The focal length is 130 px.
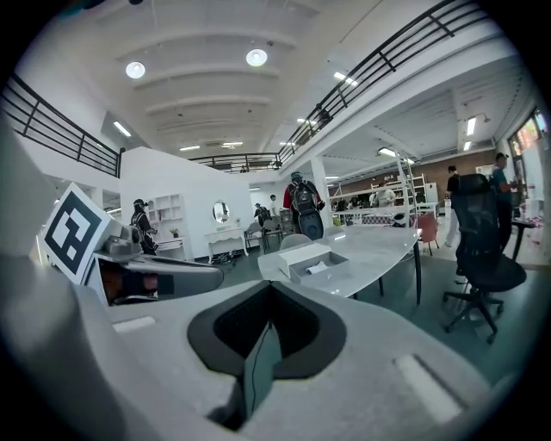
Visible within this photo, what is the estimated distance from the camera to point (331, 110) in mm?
2674

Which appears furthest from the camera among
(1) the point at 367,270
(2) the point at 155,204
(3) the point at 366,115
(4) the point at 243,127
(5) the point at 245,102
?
(4) the point at 243,127

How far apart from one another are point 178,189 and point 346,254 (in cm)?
401.1

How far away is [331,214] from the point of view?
10.925 ft

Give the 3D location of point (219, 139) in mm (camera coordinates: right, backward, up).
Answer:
(-3187, -6728, 4727)

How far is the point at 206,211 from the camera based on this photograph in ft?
11.217

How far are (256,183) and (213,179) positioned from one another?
2195 millimetres

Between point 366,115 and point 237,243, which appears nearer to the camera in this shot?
point 366,115

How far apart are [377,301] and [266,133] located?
7.802m

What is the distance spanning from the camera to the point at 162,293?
0.289 feet

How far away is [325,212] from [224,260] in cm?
294.0

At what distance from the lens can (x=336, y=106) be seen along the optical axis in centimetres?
243.0

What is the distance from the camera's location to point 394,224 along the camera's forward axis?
1869mm

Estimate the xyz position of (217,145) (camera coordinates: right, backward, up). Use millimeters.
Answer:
(-3339, -6798, 4368)

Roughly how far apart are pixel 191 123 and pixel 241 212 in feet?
17.866

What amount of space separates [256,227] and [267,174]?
2.889 metres

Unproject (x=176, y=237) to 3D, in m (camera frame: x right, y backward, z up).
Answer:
(-2.646, -3.074, -0.513)

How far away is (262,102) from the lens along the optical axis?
4.727m

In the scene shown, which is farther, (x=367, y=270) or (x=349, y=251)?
(x=349, y=251)

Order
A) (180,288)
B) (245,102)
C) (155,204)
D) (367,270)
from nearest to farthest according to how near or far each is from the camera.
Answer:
(180,288)
(367,270)
(155,204)
(245,102)

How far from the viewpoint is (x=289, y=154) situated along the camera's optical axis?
529.7 cm

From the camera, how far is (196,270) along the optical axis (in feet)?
0.411

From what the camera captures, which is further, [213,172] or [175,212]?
[213,172]
